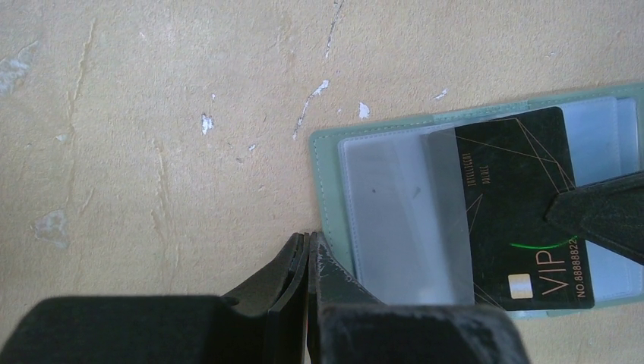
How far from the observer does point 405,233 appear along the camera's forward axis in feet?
0.491

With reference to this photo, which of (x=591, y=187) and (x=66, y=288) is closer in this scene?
(x=591, y=187)

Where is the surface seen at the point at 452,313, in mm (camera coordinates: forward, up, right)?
(32, -13, 12)

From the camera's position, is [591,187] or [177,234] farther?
[177,234]

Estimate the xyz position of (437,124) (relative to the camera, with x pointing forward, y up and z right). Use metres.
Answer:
(0.150, 0.028, 0.051)

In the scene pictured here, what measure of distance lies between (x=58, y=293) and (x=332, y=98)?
0.507ft

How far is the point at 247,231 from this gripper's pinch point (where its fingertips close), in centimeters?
2.9

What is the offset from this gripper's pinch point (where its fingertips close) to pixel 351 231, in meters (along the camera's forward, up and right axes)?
(0.003, 0.003, 0.019)

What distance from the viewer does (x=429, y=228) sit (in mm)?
148

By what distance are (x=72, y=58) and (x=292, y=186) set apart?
0.111 m

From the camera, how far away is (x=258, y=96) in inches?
5.76

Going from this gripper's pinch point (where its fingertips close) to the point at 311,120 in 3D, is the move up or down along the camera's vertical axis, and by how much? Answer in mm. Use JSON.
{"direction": "up", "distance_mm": 54}

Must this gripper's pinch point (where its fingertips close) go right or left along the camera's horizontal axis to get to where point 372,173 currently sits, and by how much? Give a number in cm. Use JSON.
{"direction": "right", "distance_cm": 2.9}

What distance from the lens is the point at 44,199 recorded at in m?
0.145

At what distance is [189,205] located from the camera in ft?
0.488

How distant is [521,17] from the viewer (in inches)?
5.86

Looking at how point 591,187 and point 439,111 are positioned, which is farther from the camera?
point 439,111

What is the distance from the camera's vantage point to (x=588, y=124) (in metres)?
0.151

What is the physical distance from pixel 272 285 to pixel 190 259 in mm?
83

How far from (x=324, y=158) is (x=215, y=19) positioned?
78mm

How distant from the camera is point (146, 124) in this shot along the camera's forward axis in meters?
0.145

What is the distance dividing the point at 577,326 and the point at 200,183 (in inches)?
7.80

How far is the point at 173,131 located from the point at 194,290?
0.242 ft

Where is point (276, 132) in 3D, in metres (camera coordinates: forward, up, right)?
(0.148, 0.024, -0.023)

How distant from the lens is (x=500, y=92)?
0.151 metres
